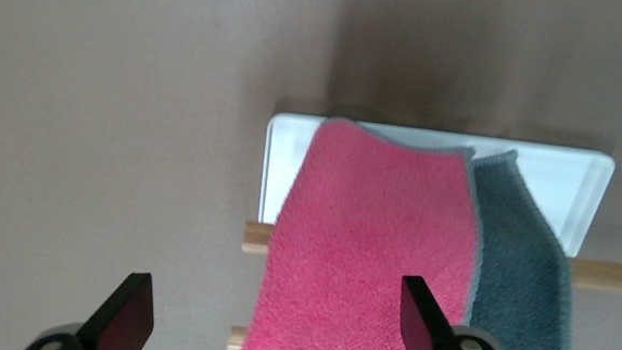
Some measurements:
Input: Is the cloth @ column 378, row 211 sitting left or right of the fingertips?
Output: right
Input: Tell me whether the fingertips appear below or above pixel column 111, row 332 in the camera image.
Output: above
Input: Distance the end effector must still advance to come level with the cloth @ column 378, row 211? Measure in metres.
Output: 0.046 metres
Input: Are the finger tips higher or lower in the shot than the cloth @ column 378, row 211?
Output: lower
